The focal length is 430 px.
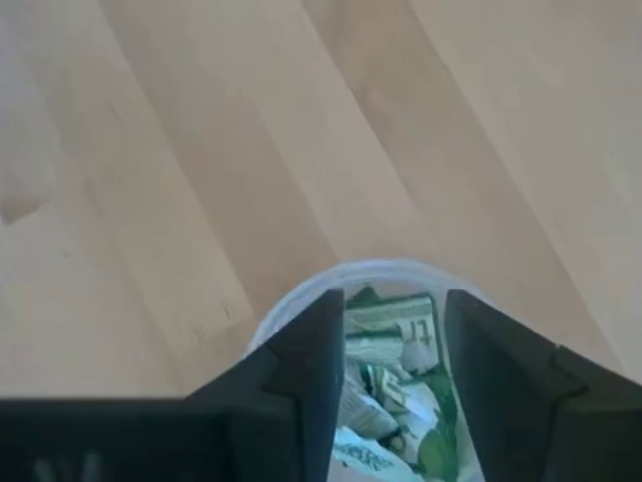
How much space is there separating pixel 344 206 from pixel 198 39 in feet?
0.377

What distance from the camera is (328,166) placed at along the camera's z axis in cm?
21.2

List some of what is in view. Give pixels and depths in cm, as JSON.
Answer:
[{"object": "bin", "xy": [367, 301], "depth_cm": 17.8}]

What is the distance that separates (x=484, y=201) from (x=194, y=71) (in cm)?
15.9

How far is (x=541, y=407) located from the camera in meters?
0.059

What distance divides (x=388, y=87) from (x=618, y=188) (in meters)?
0.119

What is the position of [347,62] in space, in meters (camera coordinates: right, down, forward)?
(0.013, -0.089, 0.215)

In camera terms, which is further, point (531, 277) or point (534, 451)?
point (531, 277)

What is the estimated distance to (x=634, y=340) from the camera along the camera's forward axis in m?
0.188

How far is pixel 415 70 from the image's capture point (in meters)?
0.210

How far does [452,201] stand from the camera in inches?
8.01

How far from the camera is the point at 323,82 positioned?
0.708ft

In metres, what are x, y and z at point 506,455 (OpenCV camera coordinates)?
(0.031, 0.036, 0.071)

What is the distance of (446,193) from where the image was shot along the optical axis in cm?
20.4

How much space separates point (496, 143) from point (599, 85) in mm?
57

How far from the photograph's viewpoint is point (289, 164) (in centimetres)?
21.5

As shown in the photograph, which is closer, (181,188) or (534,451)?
(534,451)
